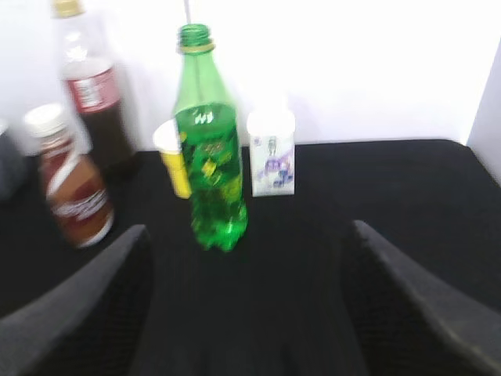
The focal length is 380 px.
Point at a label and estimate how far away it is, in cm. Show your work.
Location: (96, 93)
Edge pixels: (90, 78), (99, 110)
Size in the image = sqrt((99 - 90)^2 + (110 - 78)^2) = 33 px
True size: about 4.0 cm
Distance from the camera = focal length * true size / size in the image = 380 * 4.0 / 33 = 46.1 cm
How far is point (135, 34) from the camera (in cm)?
50.5
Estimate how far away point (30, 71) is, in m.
0.54
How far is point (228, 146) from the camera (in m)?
0.34
